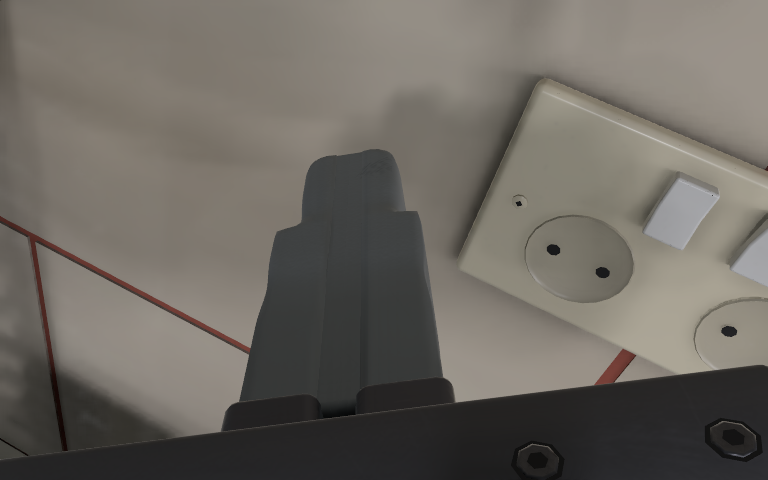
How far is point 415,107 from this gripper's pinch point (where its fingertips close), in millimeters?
93

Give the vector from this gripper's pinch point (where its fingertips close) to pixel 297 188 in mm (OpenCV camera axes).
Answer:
(-32, -14, 126)

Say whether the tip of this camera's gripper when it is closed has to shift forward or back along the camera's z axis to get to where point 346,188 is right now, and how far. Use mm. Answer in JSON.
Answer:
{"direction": "back", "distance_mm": 22}

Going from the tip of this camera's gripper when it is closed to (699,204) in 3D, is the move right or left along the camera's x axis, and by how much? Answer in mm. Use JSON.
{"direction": "right", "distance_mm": 103}

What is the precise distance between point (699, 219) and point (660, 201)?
0.01m

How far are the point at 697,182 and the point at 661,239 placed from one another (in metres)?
0.02

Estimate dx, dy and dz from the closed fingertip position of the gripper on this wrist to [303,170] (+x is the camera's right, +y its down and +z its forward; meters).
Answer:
(-0.029, -0.021, 0.119)

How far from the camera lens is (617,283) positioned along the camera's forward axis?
0.761 feet

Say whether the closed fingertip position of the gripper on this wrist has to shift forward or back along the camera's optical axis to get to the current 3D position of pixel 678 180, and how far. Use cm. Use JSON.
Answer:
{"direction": "forward", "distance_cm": 4.3}

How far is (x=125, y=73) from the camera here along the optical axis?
11.09 inches

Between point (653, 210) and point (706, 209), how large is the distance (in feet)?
0.05

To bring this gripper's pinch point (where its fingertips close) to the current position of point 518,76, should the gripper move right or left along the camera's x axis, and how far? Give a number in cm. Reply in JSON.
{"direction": "right", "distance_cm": 5.0}

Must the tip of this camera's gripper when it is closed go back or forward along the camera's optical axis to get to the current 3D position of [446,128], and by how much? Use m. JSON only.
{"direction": "forward", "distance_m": 0.082}

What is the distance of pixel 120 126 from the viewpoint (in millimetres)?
301

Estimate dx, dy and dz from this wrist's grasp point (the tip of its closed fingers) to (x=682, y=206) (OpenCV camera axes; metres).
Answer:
(0.099, -0.002, 0.048)

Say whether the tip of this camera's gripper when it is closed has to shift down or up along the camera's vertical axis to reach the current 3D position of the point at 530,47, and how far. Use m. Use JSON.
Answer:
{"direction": "up", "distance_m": 0.054}

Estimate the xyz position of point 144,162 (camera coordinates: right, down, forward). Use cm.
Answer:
(-11.5, -3.7, 30.9)

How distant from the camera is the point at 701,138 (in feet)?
0.66

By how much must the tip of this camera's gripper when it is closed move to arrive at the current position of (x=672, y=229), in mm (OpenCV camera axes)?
(98, 5, 52)

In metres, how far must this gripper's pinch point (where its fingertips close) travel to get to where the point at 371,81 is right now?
0.10
